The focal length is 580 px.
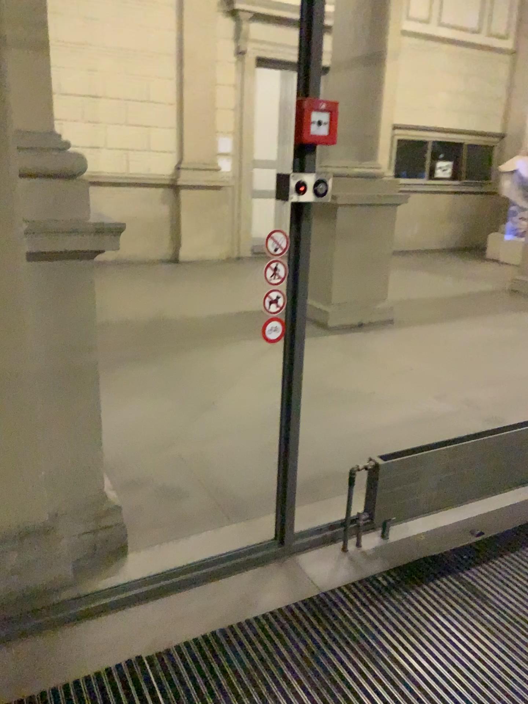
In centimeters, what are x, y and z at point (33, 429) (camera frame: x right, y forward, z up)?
(-82, 207, -30)

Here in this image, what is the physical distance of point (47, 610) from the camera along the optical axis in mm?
2014

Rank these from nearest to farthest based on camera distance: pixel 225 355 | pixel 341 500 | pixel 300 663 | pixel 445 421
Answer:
pixel 300 663 < pixel 341 500 < pixel 445 421 < pixel 225 355

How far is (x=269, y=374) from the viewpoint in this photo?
448 centimetres

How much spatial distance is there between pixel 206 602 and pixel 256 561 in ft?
0.93

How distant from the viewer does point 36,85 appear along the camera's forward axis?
1.91m

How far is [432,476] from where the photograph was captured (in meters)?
2.54

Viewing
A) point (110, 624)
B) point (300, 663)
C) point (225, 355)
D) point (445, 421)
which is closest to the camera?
point (300, 663)

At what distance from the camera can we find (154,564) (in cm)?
229

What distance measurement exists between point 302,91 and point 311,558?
5.76 ft

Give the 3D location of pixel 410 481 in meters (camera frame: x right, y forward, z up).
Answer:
(0.63, 2.49, -0.58)

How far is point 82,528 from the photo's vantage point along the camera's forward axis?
7.37 ft

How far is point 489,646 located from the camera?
1.96m

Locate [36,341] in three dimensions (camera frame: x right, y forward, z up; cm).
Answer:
(-78, 200, 1)

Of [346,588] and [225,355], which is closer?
[346,588]

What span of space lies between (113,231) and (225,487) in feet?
4.79

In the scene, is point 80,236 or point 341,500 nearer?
point 80,236

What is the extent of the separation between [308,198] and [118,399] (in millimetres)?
2410

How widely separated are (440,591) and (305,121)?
1.77 meters

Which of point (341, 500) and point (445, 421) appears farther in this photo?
point (445, 421)

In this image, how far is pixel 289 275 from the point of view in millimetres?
2076

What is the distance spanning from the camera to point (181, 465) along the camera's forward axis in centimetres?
311

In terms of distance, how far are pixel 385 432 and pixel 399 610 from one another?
153 cm
